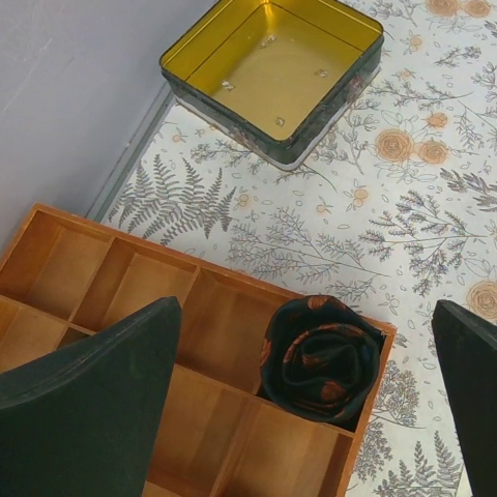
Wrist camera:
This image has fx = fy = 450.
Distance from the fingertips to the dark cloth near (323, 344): 20.1 cm.
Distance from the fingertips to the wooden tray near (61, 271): 36.6 cm.
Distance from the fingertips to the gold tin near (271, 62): 42.6 cm.
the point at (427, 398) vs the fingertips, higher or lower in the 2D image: Lower.
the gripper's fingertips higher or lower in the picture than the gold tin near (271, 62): Lower.
